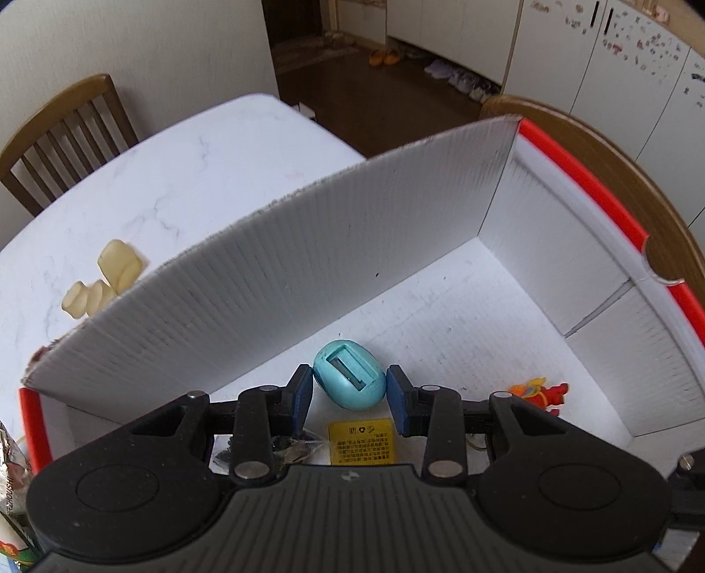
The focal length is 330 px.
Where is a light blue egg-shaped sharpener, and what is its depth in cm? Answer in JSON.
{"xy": [346, 370], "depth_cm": 14.9}
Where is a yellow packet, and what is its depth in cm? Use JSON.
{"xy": [358, 442], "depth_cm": 14.3}
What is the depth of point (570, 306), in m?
0.17
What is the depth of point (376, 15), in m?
1.73
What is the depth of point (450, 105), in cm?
161.7
